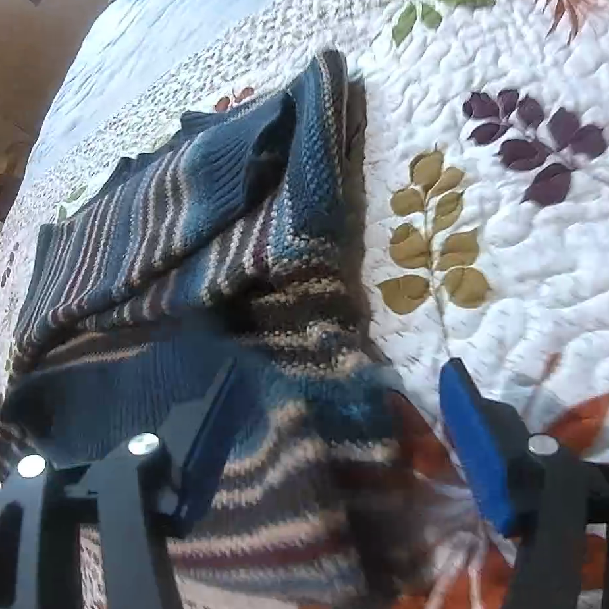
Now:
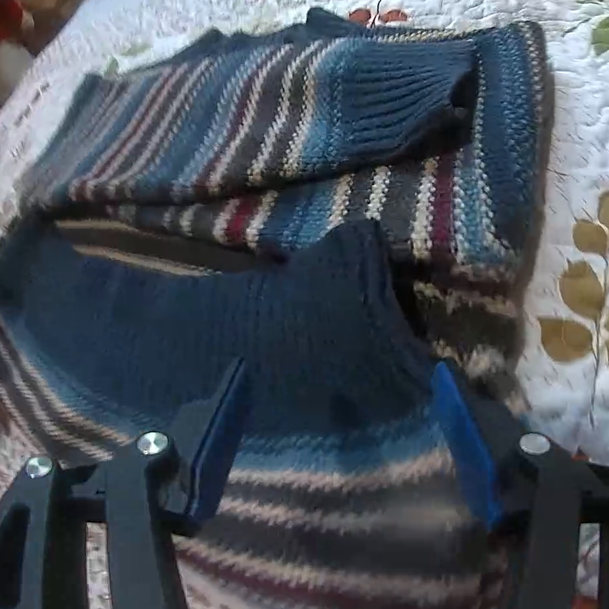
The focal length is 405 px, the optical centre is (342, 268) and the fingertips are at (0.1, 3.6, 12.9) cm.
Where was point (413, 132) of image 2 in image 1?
[244, 185]
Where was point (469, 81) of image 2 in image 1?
[275, 127]
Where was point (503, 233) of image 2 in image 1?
[302, 230]
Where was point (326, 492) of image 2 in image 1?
[242, 473]
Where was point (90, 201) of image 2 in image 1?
[65, 323]
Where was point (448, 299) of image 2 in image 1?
[288, 298]
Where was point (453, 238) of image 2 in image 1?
[265, 249]
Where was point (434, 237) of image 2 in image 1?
[255, 254]
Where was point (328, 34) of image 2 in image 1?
[195, 132]
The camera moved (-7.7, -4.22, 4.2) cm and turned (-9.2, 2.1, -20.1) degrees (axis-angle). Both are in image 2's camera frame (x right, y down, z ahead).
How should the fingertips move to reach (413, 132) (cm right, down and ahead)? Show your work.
In image 1: (244, 185)
Lens distortion: small
With the camera's turn undone = (244, 185) rotated by (9.2, -2.1, 20.1) degrees = (271, 81)
Disparity in x = 271 - 413 = -142 px
Pixels from centre = 271 - 342 = -71 px
Depth = (focal length × move right - pixels from centre × move ahead) / disparity = (405 × (-7.7) - (-71) × 4.2) / (-142) = (-3118.5 - (-298.2)) / (-142) = -2820.3 / (-142) = 19.9 cm
Right of the camera ≈ 3.7 cm
Down from the camera ≈ -7.1 cm
From the fingertips = (right, down, depth) - fingertips = (3.7, -7.1, 19.9) - (0.1, 3.6, 12.9) = (3.6, -10.7, 7.0) cm
Between the fingers? no
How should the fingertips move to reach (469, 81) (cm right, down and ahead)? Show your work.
In image 1: (275, 127)
Lens distortion: too large to triangulate
Depth ≈ 19.2 cm
Right of the camera ≈ 6.8 cm
Down from the camera ≈ -10.0 cm
From the fingertips = (right, down, depth) - fingertips = (6.8, -10.0, 19.2) - (0.1, 3.6, 12.9) = (6.7, -13.6, 6.3) cm
Between the fingers? no
